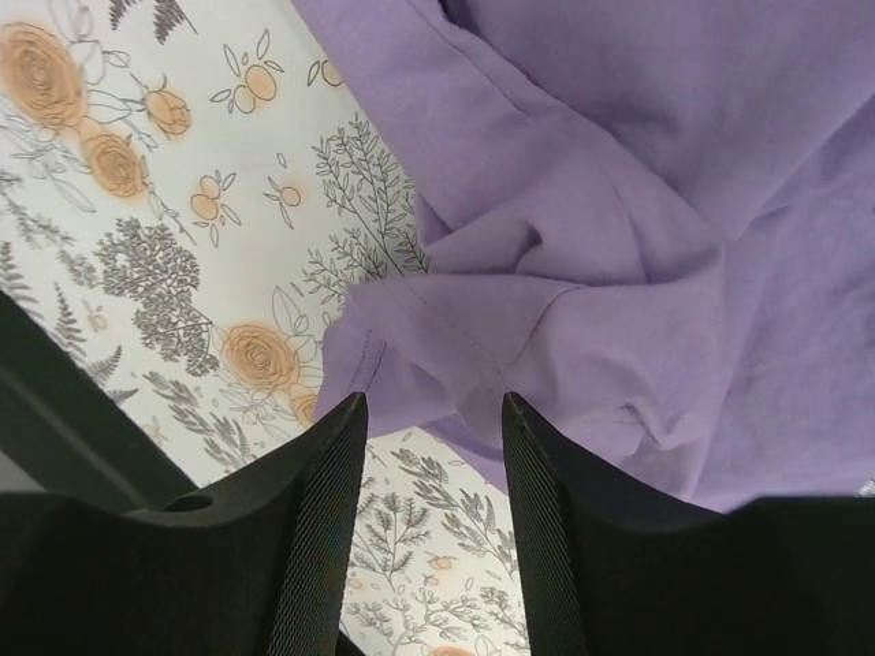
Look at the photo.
1. Tell me the sideways distance I'd have to cover to line up with the cloth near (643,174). Reply in plain English.
I'd say 5.5 centimetres right.
2. Would the hand remain short of the cloth following a 7 centimetres forward move along its axis?
nope
